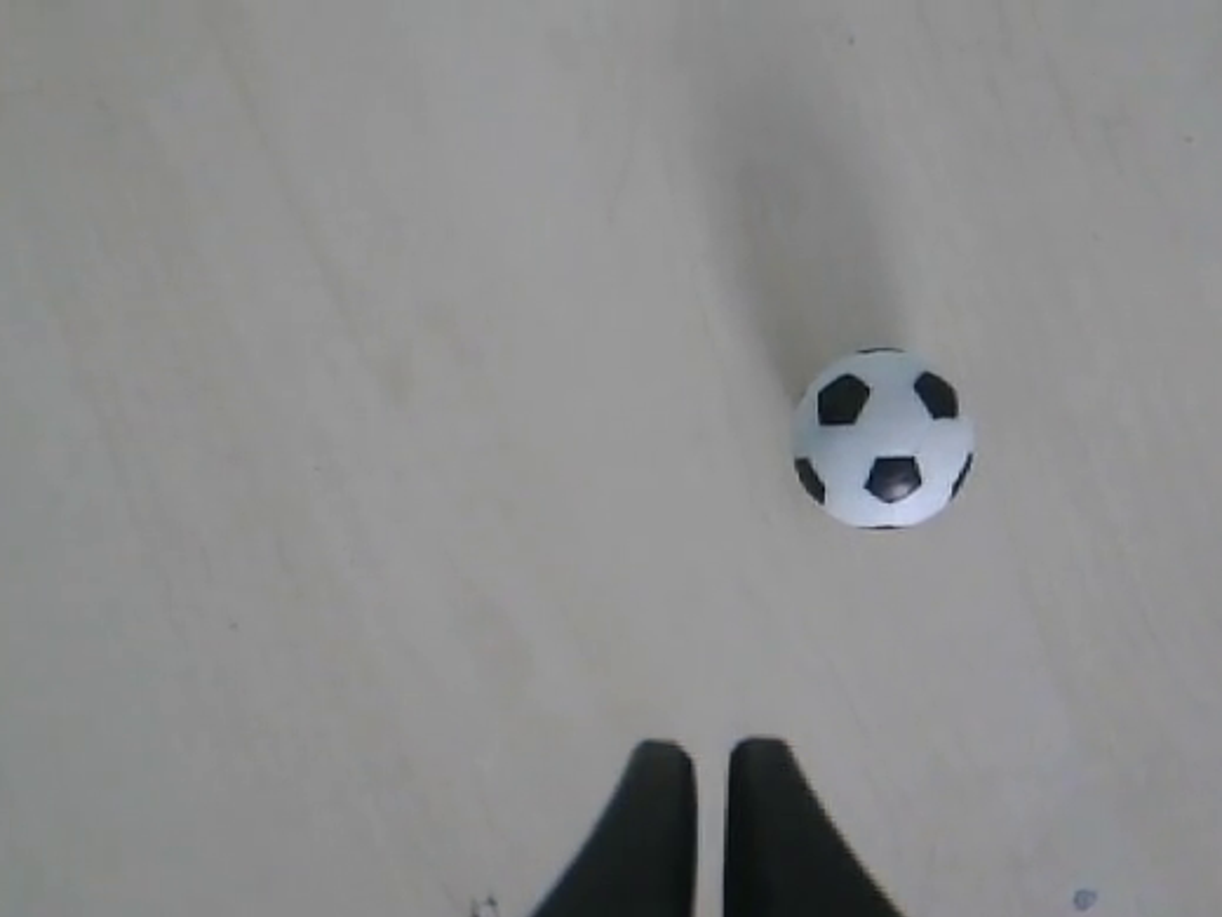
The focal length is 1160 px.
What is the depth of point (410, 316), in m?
0.244
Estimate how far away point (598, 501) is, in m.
0.244
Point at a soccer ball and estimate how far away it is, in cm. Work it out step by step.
Location: (887, 438)
Endpoints: (793, 437), (974, 437)
Apparent span = 974 - 793 = 181 px
True span: about 3.4 cm
Distance = focal length * true span / apparent span = 1160 * 3.4 / 181 = 21.8 cm
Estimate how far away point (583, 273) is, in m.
0.244
